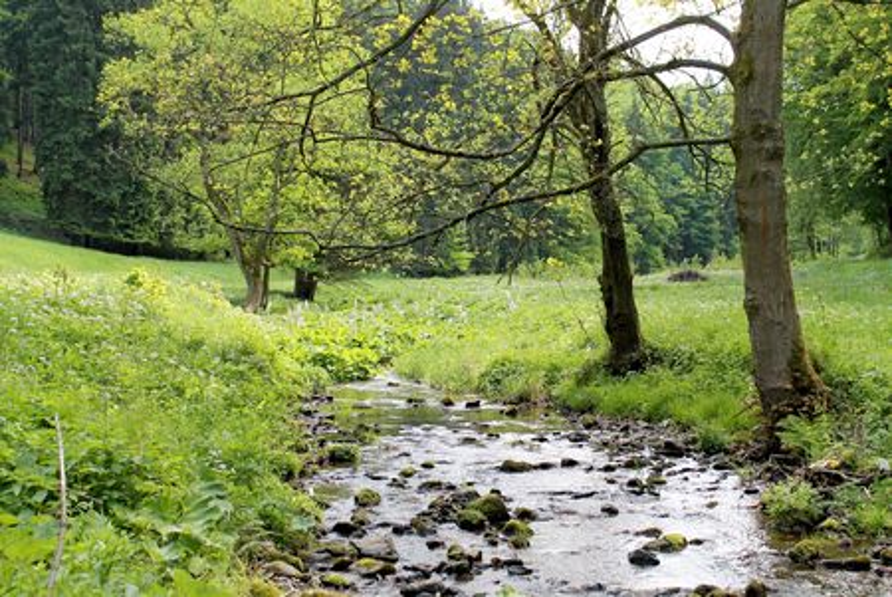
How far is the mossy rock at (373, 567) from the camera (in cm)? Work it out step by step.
Edges: (351, 567), (395, 567)
Real span ~ 31.9 cm
Span in pixels = 395 - 351 = 44 px
Focal length ~ 880 px
Distance = focal length * real span / span in pixels = 880 * 31.9 / 44 = 638.0 cm
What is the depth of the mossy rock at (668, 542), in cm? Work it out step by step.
Edges: (643, 545), (688, 543)
Real span ~ 35.7 cm
Span in pixels = sqrt((688 - 643)**2 + (545 - 543)**2) = 45 px
Distance = focal length * real span / span in pixels = 880 * 35.7 / 45 = 698.1 cm
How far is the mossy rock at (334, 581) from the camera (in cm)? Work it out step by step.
Edges: (319, 578), (353, 583)
Real span ~ 23.8 cm
Span in pixels = sqrt((353 - 319)**2 + (583 - 578)**2) = 34 px
Distance = focal length * real span / span in pixels = 880 * 23.8 / 34 = 616.0 cm
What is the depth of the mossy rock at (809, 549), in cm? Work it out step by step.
Edges: (787, 555), (831, 544)
Real span ~ 34.2 cm
Span in pixels = sqrt((831 - 787)**2 + (555 - 544)**2) = 45 px
Distance = focal length * real span / span in pixels = 880 * 34.2 / 45 = 668.8 cm
